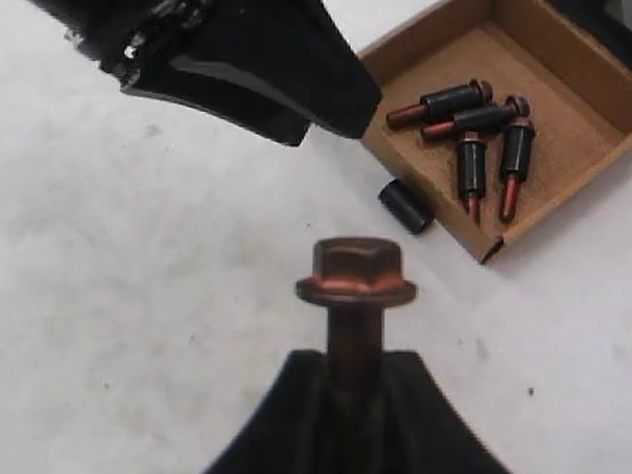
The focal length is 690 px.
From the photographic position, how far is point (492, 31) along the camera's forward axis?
49.8cm

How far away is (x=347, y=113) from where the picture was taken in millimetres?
240

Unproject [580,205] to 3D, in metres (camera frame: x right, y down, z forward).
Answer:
(0.172, -0.020, 0.443)

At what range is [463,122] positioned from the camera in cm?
44.5

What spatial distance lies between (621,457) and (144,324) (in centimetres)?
27.3

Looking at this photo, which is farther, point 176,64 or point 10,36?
point 10,36

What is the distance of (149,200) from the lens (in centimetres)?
43.2

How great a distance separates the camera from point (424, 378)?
104 mm

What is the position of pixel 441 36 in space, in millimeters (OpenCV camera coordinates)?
(89, -141, 480)

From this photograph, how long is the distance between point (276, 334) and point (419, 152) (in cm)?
15.3

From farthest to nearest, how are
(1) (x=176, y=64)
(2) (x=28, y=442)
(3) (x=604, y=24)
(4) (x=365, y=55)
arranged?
(3) (x=604, y=24) → (4) (x=365, y=55) → (2) (x=28, y=442) → (1) (x=176, y=64)

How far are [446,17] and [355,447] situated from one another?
16.16 inches

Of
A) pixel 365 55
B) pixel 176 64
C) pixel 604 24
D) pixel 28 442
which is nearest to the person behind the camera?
pixel 176 64

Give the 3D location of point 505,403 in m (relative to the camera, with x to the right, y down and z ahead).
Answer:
(0.106, 0.093, 0.388)

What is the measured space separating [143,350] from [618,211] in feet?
1.003

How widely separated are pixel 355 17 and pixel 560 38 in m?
0.146

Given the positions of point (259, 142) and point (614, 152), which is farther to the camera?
point (259, 142)

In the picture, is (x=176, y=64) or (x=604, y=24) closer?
(x=176, y=64)

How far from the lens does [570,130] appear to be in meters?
0.463

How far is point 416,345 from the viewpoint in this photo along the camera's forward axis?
400 millimetres

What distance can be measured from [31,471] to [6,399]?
4.1 centimetres

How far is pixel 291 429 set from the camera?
0.090 m

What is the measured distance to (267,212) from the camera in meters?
0.432
